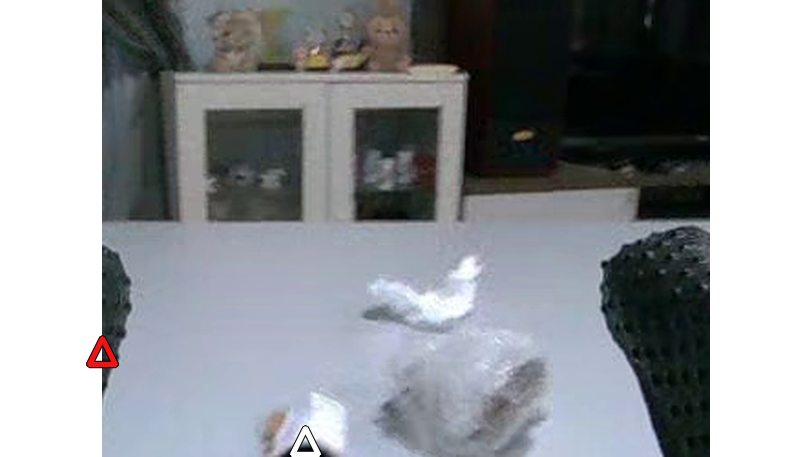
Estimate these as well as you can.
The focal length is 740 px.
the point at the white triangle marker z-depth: 37cm
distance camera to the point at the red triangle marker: 9cm
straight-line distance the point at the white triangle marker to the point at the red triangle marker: 30cm
